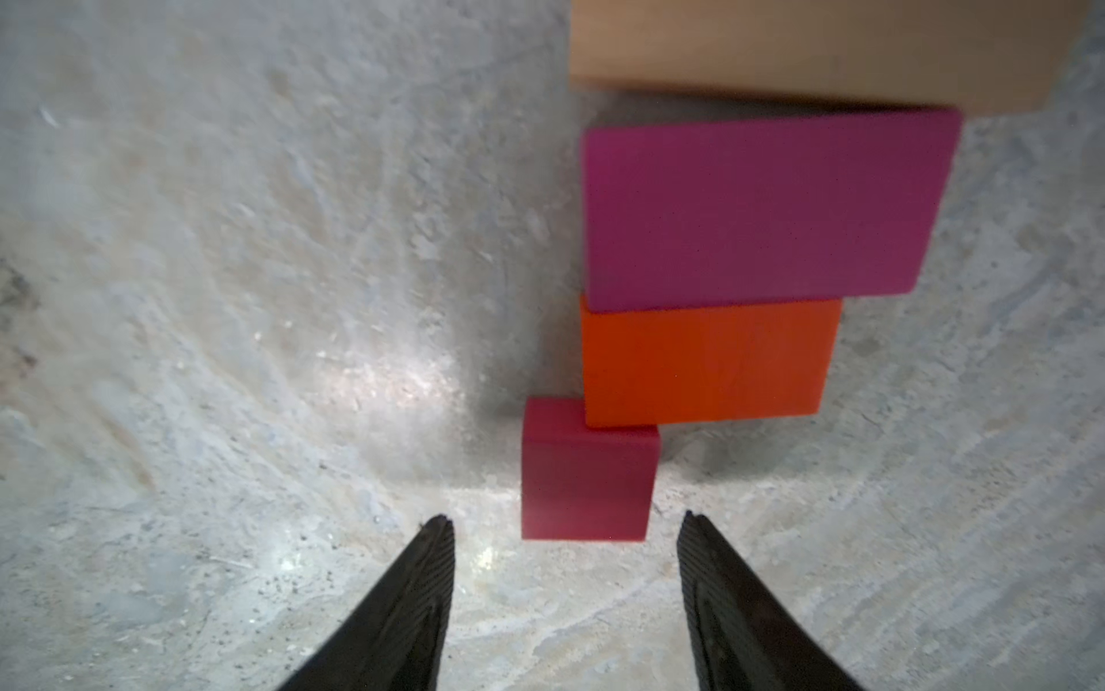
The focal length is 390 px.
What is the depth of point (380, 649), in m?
0.060
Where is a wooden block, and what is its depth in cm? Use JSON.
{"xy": [976, 56], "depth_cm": 6.3}
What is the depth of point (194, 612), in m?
0.119
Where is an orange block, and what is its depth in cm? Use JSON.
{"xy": [711, 363], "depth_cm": 7.9}
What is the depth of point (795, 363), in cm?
8.0
